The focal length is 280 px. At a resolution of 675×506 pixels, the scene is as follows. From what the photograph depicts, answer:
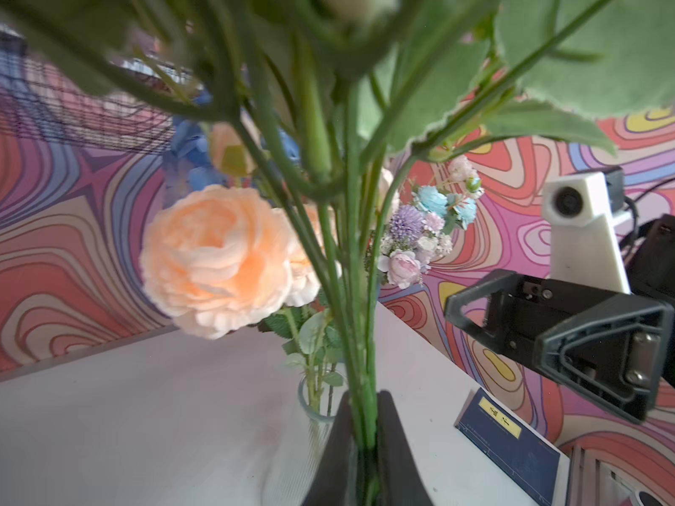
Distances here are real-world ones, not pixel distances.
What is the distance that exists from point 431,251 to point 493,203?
324 mm

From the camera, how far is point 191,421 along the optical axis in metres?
0.471

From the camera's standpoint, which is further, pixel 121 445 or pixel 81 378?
pixel 81 378

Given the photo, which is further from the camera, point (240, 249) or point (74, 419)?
point (74, 419)

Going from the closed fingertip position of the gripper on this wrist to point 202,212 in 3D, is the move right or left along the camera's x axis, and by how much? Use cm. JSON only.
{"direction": "left", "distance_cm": 7.7}

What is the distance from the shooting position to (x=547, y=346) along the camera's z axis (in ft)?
0.453

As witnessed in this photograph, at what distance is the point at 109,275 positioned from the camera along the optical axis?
1.749 ft

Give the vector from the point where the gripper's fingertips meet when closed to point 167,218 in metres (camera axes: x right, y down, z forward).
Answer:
(-0.094, -0.066, 0.059)

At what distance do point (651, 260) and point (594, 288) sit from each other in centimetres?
7.9

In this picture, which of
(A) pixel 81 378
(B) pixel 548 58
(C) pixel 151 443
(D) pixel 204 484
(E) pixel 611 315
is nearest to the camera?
(B) pixel 548 58

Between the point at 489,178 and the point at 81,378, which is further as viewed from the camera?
the point at 489,178

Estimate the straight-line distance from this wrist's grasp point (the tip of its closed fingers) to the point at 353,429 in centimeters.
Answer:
1.7

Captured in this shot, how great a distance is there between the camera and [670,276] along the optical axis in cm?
18.8

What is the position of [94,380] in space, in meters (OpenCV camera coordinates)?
(-0.382, 0.188, 0.495)

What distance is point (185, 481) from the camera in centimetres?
40.5

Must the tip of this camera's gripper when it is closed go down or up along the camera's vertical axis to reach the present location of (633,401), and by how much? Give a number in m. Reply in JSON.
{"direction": "down", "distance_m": 0.030}

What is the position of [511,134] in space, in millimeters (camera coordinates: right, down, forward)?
(51, -33, 78)

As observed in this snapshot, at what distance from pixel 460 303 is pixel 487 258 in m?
0.583

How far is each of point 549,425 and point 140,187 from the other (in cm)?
98.8

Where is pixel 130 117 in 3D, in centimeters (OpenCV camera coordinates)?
(-30.8, -19.3, 45.8)

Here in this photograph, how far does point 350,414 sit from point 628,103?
0.330ft

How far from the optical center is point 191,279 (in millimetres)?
143

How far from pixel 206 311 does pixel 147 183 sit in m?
0.463

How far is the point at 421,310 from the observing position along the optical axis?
0.865 m

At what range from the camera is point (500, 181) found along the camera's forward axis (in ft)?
2.166

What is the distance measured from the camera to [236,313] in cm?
15.0

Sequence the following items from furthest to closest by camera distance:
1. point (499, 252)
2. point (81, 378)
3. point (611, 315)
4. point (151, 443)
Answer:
point (499, 252) > point (81, 378) > point (151, 443) > point (611, 315)
